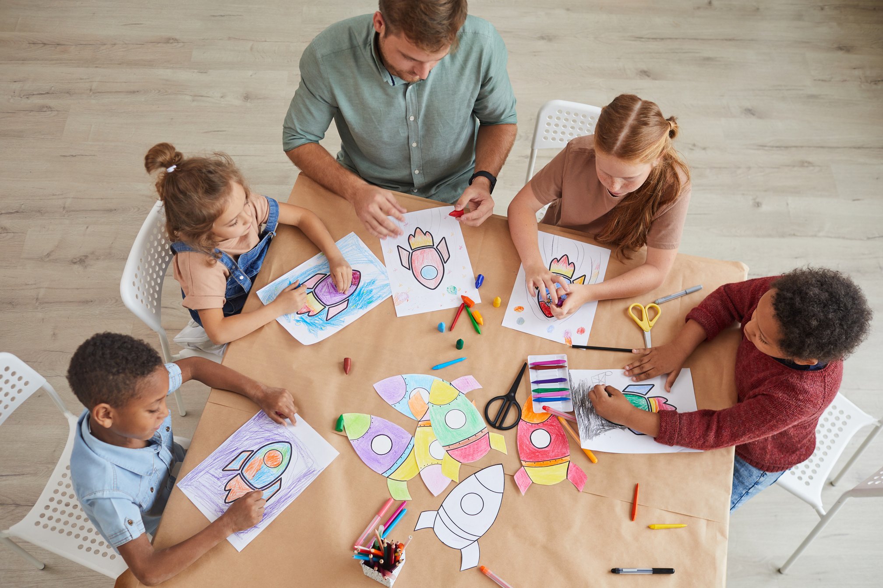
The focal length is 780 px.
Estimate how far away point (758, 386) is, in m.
1.767
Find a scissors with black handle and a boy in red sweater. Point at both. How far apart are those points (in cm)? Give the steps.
Scissors with black handle: at (506, 405), depth ≈ 179.8 cm
Boy in red sweater: at (764, 373), depth ≈ 176.2 cm
Gap across the image ≈ 58.2 cm
Depth gap = 179.8 − 176.2 = 3.6 cm
Straight-line distance = √(gap across the image² + depth gap²) = √(58.2² + 3.6²) = 58.3 cm
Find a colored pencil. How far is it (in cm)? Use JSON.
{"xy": [601, 348], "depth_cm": 189.0}
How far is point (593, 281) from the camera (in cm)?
198.6
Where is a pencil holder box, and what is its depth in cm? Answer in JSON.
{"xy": [550, 383], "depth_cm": 183.0}
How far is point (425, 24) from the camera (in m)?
1.724
